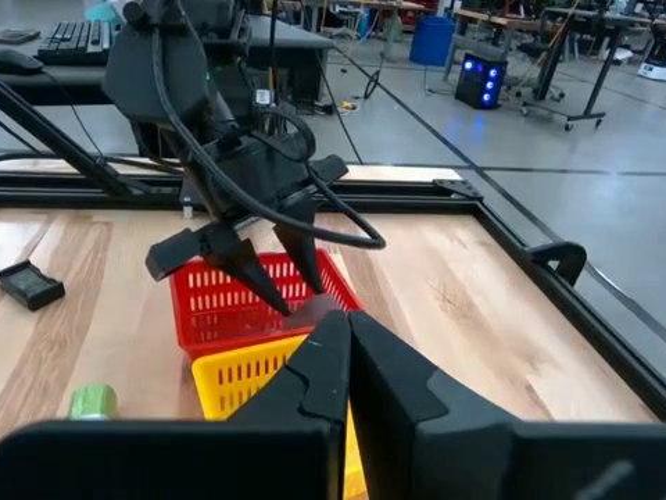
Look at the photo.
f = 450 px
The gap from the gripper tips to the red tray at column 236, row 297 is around 13 inches.
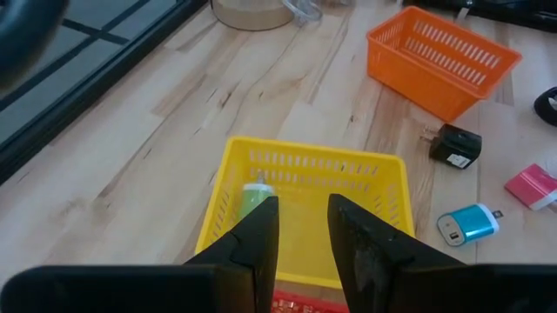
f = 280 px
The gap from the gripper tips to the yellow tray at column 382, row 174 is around 6 inches.
